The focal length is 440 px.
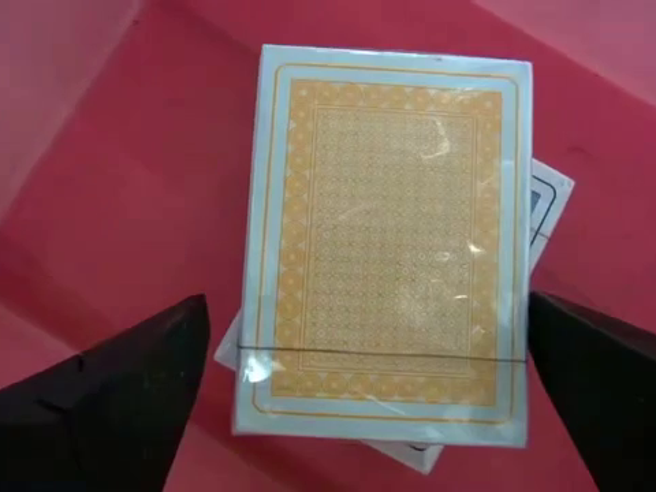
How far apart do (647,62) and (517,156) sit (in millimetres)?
88

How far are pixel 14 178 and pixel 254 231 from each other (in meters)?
0.098

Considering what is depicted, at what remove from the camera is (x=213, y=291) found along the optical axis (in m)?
0.143

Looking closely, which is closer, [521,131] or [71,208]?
[521,131]

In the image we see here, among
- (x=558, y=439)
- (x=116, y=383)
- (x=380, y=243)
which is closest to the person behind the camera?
(x=116, y=383)

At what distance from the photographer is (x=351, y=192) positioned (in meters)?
0.104

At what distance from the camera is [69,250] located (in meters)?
0.145

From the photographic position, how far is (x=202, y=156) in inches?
5.77

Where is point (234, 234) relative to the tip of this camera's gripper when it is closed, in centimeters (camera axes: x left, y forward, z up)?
(4.2, 3.5, 2.2)

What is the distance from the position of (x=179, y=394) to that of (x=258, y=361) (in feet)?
0.060

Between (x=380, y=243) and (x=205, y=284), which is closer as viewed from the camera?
(x=380, y=243)

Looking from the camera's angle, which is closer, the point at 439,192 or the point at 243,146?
the point at 439,192

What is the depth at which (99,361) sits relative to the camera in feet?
0.238

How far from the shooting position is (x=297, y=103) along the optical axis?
10.6 cm

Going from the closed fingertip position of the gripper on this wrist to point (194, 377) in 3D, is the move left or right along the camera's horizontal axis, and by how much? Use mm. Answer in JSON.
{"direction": "left", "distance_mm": 41}

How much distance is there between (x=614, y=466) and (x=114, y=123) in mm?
162

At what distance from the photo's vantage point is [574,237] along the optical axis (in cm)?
14.4

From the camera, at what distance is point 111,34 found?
150 millimetres

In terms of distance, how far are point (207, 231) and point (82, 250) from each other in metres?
0.041

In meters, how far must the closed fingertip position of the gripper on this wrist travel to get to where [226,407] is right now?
0.063

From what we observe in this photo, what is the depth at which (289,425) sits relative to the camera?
0.100 metres

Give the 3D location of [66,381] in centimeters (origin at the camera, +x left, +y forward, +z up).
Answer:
(3.9, 6.6, -2.0)

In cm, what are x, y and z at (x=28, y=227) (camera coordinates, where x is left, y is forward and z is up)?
(9.7, 14.5, 0.6)

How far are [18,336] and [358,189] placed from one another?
12.0 cm

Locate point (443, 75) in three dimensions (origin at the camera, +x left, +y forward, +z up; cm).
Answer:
(-2.8, 10.6, 4.1)

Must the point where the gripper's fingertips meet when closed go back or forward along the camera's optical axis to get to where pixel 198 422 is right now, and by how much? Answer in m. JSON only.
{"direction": "forward", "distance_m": 0.031}

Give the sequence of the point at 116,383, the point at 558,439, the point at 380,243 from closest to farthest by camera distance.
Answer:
1. the point at 116,383
2. the point at 380,243
3. the point at 558,439
